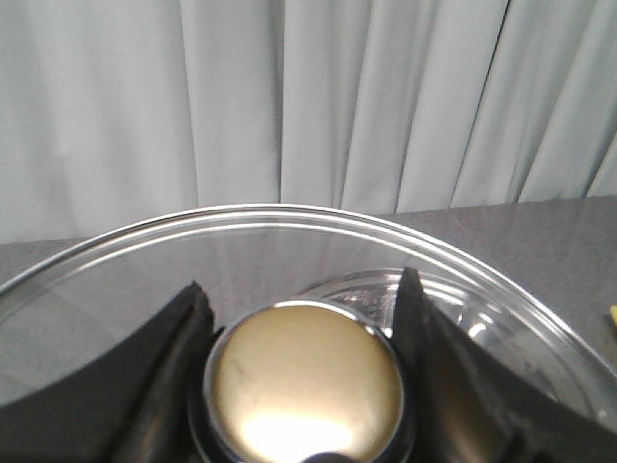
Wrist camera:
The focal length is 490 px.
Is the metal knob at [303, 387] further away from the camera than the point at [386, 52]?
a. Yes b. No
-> b. No
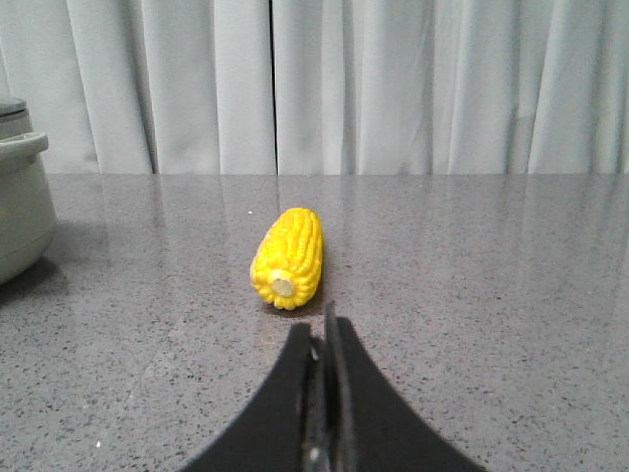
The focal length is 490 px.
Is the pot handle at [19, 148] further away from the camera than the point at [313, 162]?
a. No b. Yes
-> a. No
